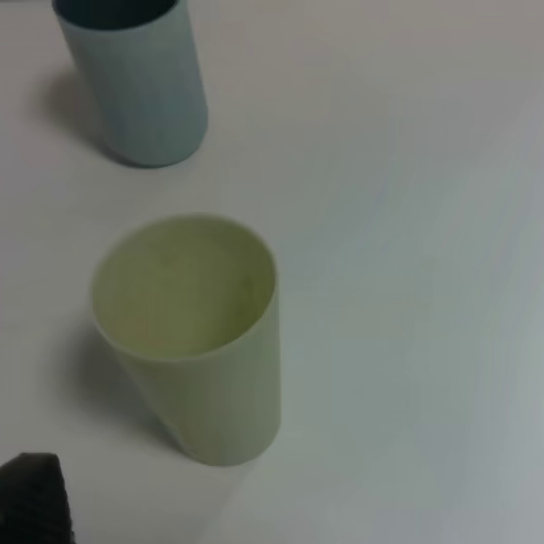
I need the approach-axis distance from the fingertips to the pale yellow-green plastic cup at (184, 291). Use centimeters. Just the number. -> 24.7
fingertips—the teal cup at (131, 46) distance? Use centimeters. Just the number. -> 38.1
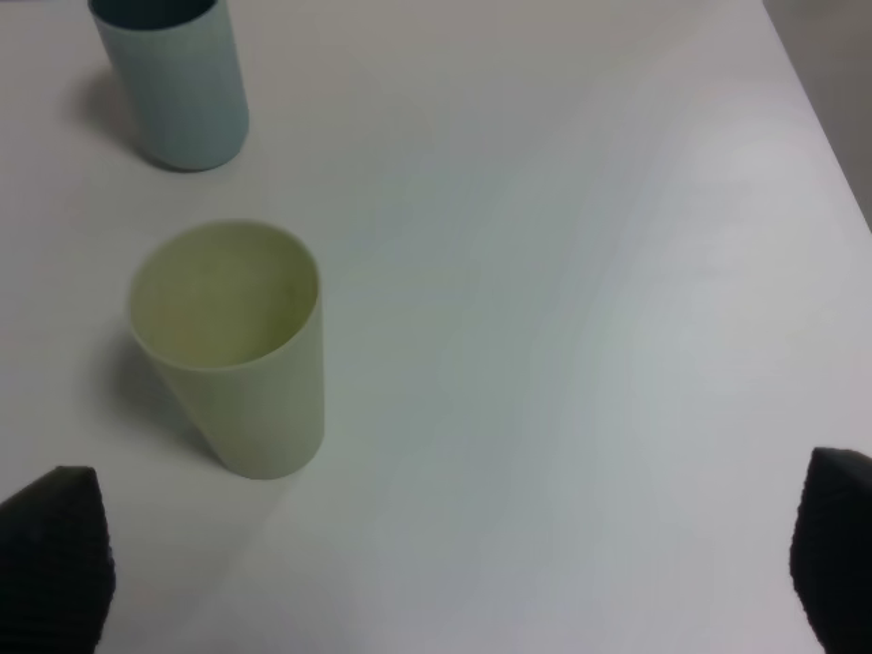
I need the approach-axis distance from the fingertips to the teal cup at (170, 48). Use centimeters. Just the number. -> 35.6
fingertips—the pale yellow-green plastic cup at (225, 299) distance? Use centimeters. Just the number. -> 26.8
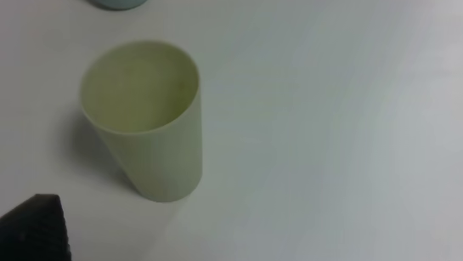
I need the approach-axis distance from the fingertips to the pale yellow-green plastic cup. Use centimeters. Just the number. -> 24.7
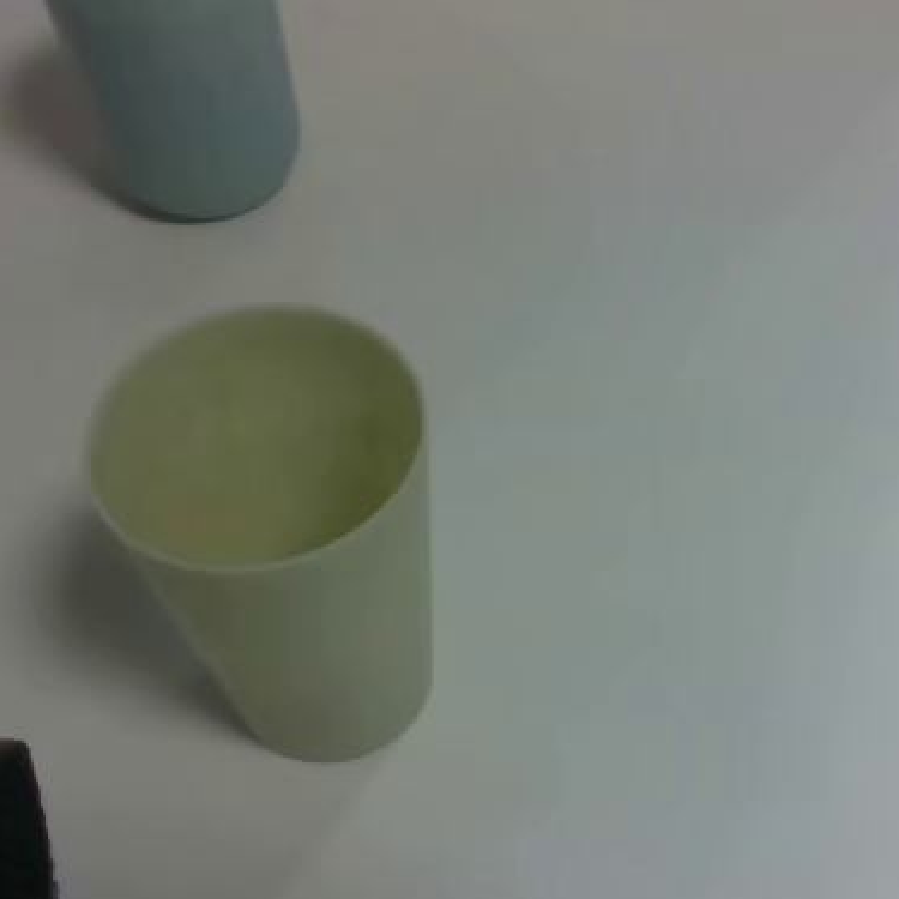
I need the approach-axis distance from the fingertips to the pale yellow-green plastic cup at (257, 444). Use centimeters. Just the number. -> 24.7
